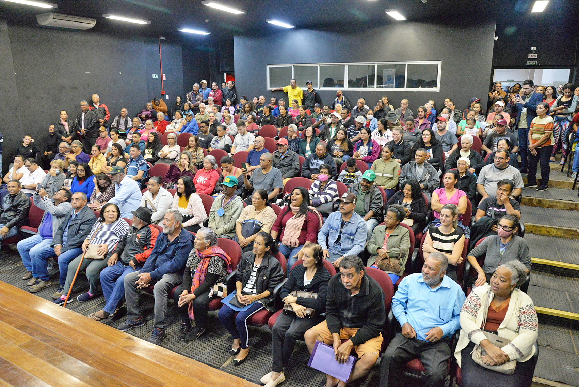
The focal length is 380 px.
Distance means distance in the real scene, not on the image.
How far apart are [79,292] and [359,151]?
14.3 ft

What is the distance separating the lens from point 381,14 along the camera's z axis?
858cm

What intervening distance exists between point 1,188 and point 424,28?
9173 mm

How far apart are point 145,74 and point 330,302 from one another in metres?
11.2

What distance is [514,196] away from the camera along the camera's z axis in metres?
4.27

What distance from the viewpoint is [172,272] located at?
3670 mm

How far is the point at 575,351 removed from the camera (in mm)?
3008

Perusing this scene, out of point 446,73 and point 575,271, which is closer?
point 575,271

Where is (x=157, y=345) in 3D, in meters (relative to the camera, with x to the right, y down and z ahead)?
(-1.08, 1.24, 3.06)

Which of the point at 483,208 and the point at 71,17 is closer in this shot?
the point at 483,208

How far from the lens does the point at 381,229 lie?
3.69m

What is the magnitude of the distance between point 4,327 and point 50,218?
6.08 ft

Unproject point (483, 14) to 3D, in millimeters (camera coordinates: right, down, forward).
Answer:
(4290, -3951, 8352)

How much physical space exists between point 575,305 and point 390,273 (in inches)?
66.7

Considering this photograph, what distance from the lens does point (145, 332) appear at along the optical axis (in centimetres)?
355

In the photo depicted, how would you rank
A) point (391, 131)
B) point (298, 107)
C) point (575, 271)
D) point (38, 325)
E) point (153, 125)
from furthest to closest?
point (298, 107), point (153, 125), point (391, 131), point (575, 271), point (38, 325)

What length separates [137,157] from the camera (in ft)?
20.5

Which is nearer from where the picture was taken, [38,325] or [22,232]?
[38,325]

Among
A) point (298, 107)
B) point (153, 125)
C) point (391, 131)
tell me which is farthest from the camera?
point (298, 107)

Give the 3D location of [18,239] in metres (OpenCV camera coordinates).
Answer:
(-3.71, 0.63, 5.15)

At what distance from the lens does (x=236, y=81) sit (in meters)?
12.0

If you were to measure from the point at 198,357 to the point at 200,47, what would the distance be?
45.0 feet

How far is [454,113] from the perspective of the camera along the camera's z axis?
8148 mm
